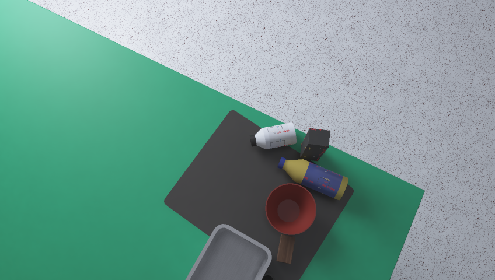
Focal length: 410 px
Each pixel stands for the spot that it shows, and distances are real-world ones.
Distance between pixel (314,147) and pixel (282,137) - 114 mm
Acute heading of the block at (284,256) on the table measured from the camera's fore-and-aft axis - 11°
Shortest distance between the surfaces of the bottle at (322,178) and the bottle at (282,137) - 29 mm
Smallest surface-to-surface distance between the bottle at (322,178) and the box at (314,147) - 8 mm
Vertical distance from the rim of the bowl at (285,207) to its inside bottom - 56 mm
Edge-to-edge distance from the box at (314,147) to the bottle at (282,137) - 16 mm
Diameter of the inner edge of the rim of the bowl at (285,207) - 120 mm
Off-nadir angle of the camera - 15°
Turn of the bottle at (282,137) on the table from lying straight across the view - 11°
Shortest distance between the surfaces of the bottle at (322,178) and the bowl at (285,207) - 21 mm
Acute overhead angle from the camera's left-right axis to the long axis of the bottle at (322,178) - 24°
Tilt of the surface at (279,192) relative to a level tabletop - 62°
